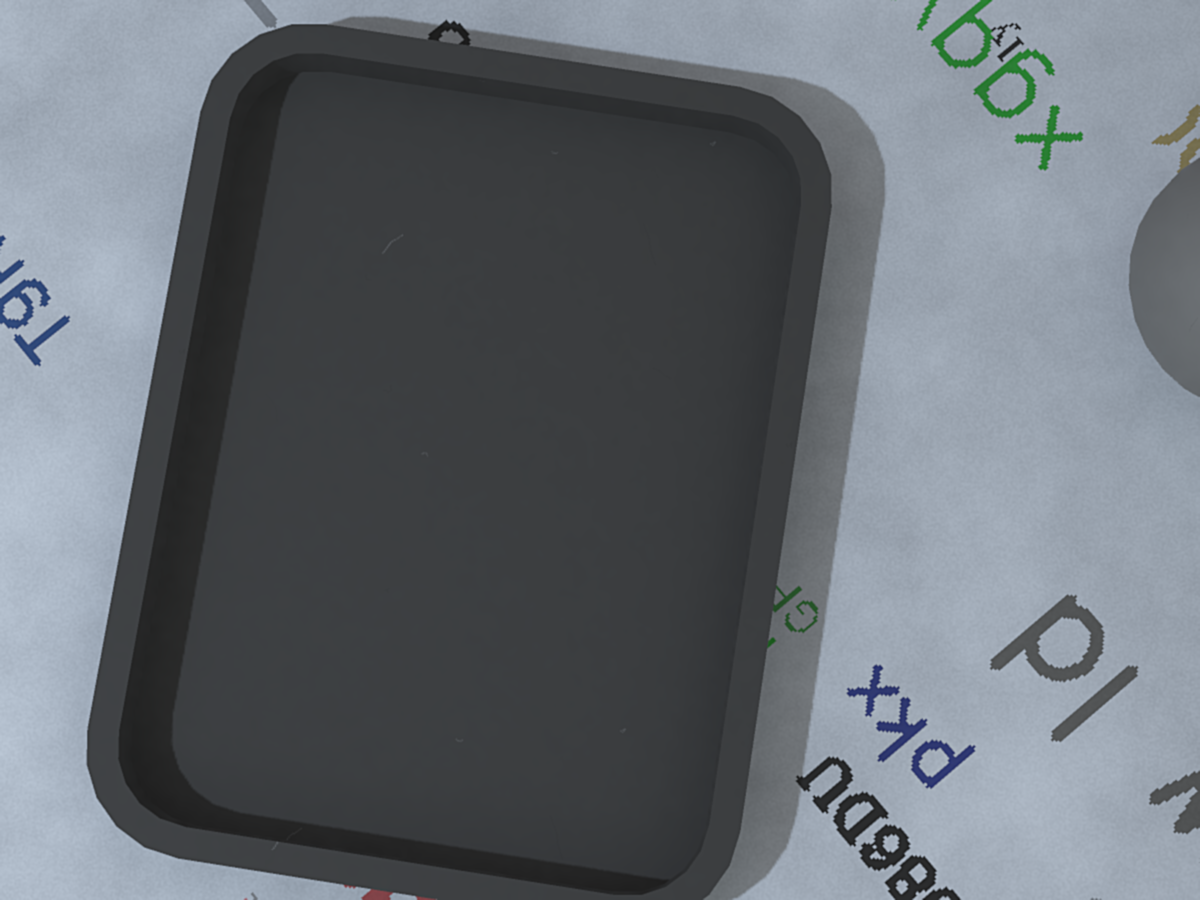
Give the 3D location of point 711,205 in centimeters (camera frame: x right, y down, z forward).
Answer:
(2.8, -6.2, 61.0)

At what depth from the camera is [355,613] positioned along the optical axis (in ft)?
1.96

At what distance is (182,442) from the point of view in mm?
601

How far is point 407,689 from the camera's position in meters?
0.59

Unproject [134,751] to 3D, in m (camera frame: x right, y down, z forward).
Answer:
(-0.114, 0.074, 0.592)

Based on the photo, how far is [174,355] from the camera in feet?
1.93

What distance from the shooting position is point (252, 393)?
604 millimetres

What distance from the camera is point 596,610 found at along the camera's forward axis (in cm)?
59.7

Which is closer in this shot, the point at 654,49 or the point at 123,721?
the point at 123,721

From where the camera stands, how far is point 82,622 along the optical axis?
599mm

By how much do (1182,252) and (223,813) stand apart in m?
0.27

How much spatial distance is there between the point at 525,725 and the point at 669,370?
9.5 cm

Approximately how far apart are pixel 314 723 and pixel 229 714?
21 mm

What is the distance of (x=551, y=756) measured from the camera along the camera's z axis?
0.59 m

